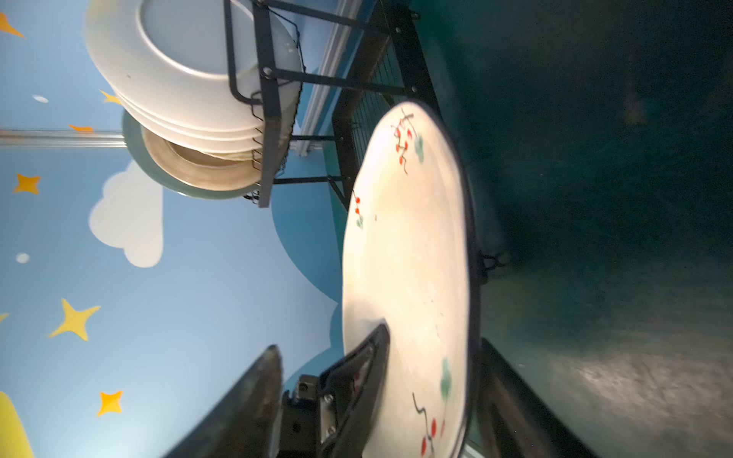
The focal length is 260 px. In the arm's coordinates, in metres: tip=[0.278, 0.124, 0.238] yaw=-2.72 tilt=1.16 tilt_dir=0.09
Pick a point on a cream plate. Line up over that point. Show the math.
Cream plate: at (393, 231)
Spot straight below the gripper: (647, 257)
Gap right in the picture ≈ -0.062 m
Gap up in the picture ≈ 0.026 m
Picture right, in the arm's axes = (cos(yaw), sin(yaw)) = (cos(-2.72), sin(-2.72)) = (-0.912, -0.409)
Picture up, in the arm's axes = (-sin(yaw), cos(yaw)) = (0.409, -0.912)
Move = gap right × picture right + gap up × picture up = -0.062 × (-0.912, -0.409) + 0.026 × (0.409, -0.912) = (0.067, 0.002) m
Target = tip + move = (0.278, 0.124) + (0.067, 0.002) = (0.345, 0.126) m
Length of the move = √(0.067² + 0.002²) = 0.067 m
Lined up to begin with (within 0.02 m)? 0.067 ≥ 0.02, so no
